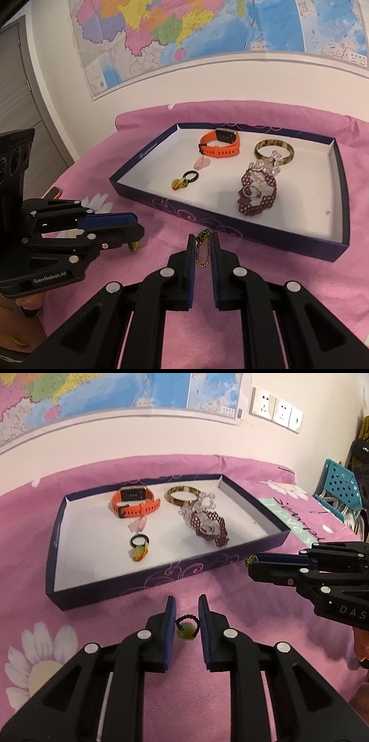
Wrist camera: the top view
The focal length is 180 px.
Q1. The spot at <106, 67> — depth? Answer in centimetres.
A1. Approximately 48.0 cm.

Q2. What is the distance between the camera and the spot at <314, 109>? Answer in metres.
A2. Approximately 0.245 m.

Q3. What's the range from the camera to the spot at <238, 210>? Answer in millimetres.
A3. Approximately 179 mm.

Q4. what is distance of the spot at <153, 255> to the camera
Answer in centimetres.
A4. Approximately 16.6 cm.

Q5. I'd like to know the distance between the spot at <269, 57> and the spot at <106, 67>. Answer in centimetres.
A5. Approximately 53.6 cm.

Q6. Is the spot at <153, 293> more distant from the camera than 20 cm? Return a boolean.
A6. False

